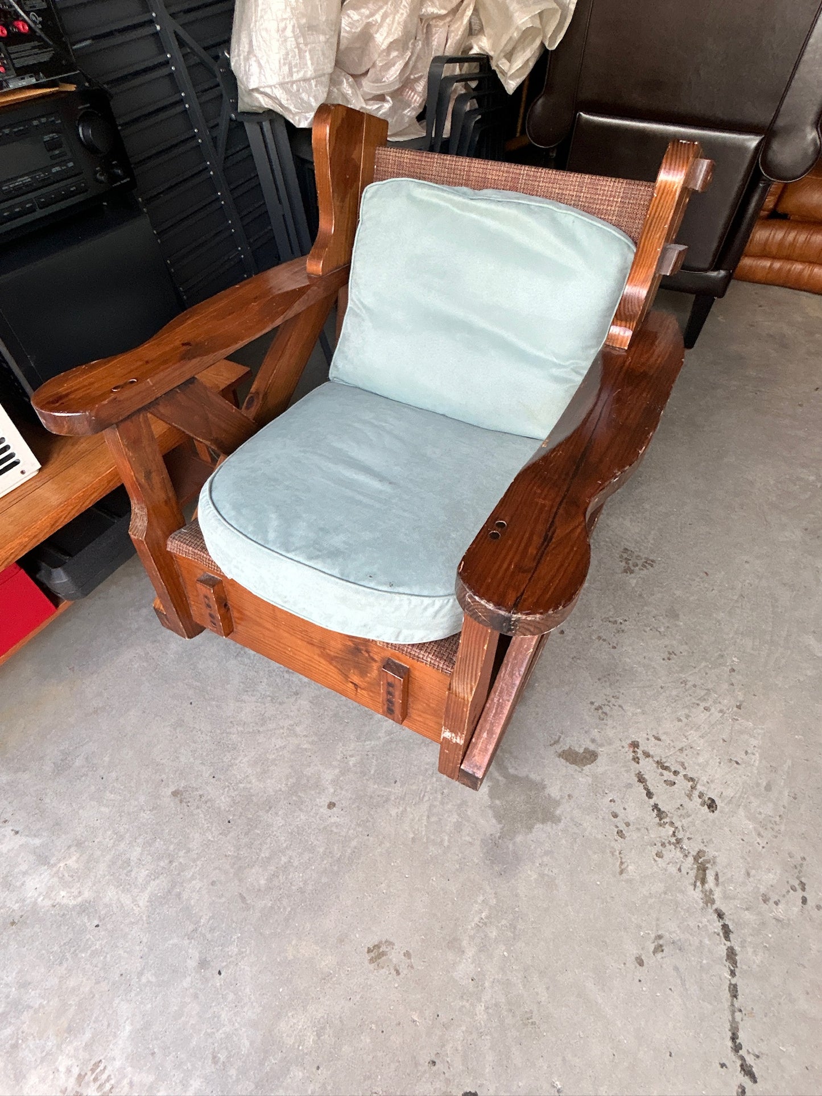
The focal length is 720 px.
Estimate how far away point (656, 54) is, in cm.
215.4
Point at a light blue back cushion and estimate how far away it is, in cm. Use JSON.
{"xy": [478, 301], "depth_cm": 141.8}
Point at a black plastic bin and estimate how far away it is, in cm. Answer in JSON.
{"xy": [83, 549], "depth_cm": 163.5}
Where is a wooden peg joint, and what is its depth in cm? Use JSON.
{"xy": [395, 690], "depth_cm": 130.4}
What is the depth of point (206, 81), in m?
2.248
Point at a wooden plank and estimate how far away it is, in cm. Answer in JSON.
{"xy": [569, 488], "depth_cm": 105.6}
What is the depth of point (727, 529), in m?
1.995
